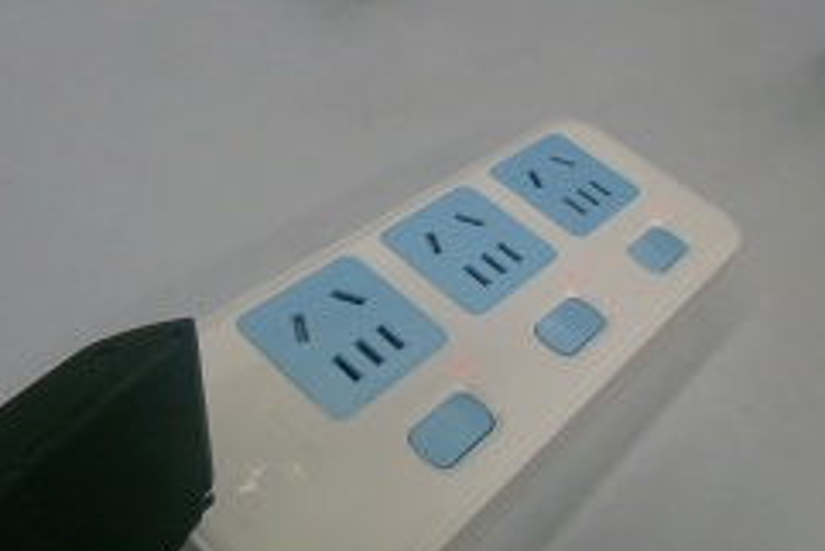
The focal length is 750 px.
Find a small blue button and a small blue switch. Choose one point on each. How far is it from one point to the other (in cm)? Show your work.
Small blue button: at (453, 429), depth ≈ 15.6 cm
Small blue switch: at (658, 248), depth ≈ 20.6 cm
Gap in the image plane ≈ 6.8 cm
Depth gap = 20.6 − 15.6 = 5.0 cm
Straight-line distance = √(gap in the image plane² + depth gap²) = √(6.8² + 5.0²) = 8.4 cm
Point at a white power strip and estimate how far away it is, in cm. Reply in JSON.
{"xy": [415, 357], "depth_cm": 16.6}
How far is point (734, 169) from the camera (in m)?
0.29
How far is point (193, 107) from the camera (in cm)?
24.8
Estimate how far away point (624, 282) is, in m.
0.19
